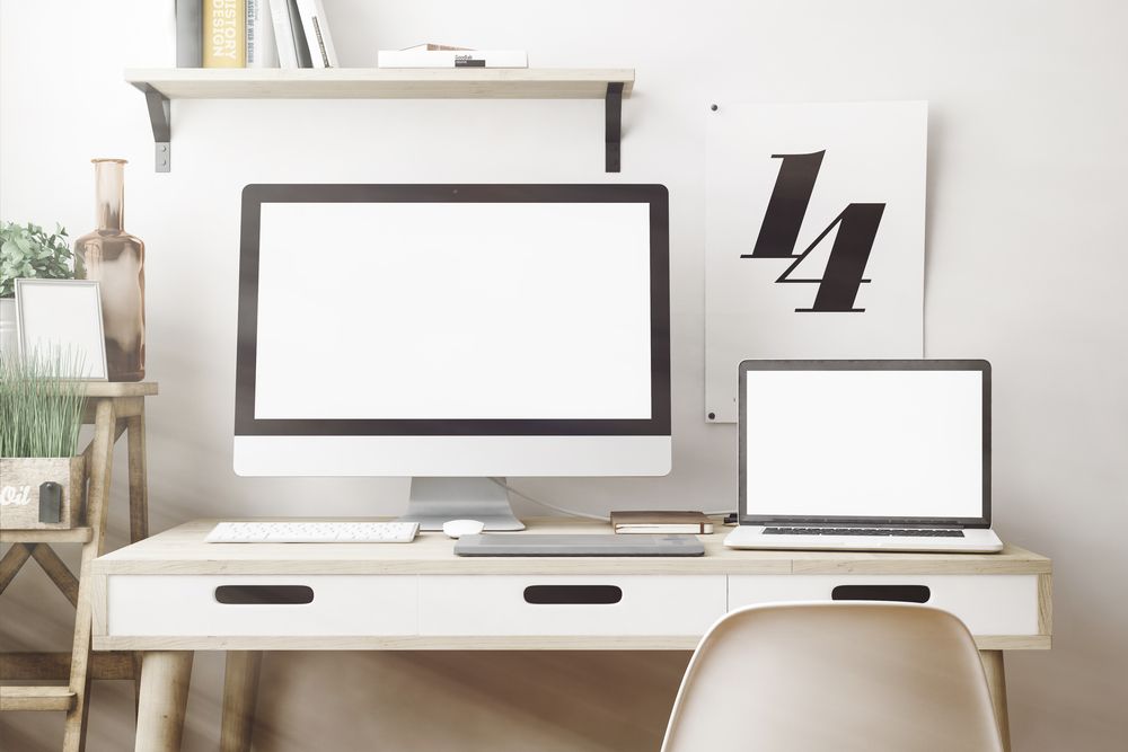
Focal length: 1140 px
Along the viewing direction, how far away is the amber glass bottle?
1.75 meters
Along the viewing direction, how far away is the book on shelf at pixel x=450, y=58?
1.76 meters
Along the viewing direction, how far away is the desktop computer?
1.68 meters
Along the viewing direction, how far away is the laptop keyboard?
1.57 meters
